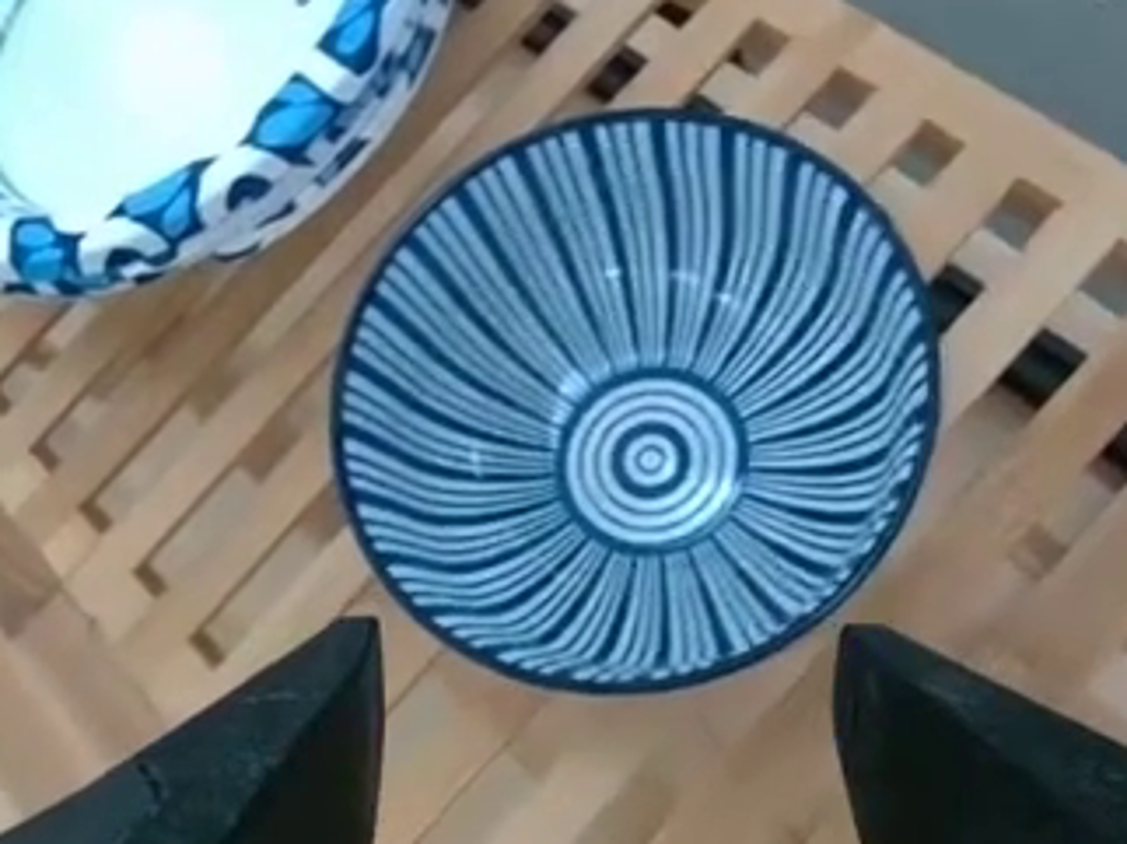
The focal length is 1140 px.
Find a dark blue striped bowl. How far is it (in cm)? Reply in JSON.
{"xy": [642, 411], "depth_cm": 27.0}
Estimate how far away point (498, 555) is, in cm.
24.7
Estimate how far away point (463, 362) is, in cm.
25.6
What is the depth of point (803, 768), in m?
0.249
